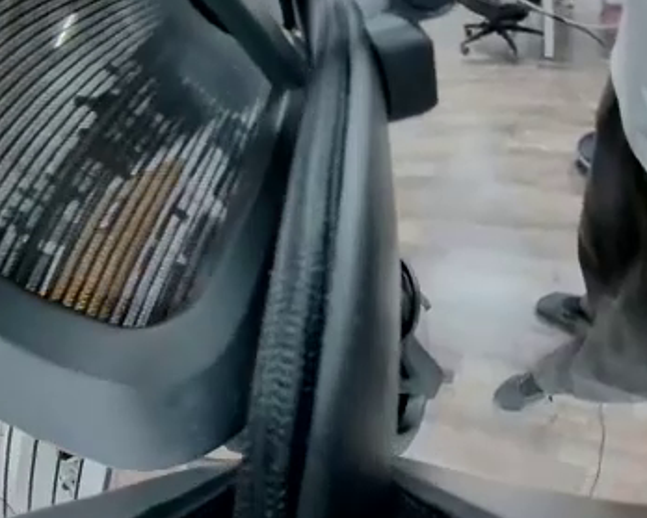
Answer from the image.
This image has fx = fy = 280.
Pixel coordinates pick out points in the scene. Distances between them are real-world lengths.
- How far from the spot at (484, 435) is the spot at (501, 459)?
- ~9.8 centimeters.
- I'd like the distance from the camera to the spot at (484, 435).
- ~72.4 centimeters.
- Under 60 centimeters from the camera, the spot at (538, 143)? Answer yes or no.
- No.
